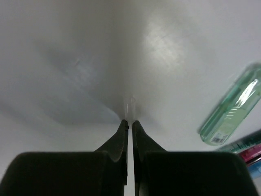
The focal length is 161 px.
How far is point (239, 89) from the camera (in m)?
0.133
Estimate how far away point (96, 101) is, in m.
0.137
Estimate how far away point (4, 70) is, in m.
0.116
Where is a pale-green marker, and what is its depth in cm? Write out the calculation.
Position in the image: (232, 110)
Edge pixels: (224, 96), (247, 115)
Size in pixels = sqrt((247 - 224)^2 + (115 - 96)^2) = 30 px
Physical size ≈ 2.7 cm
Distance = focal length * physical size / size in pixels = 161 * 2.7 / 30 = 14.5 cm
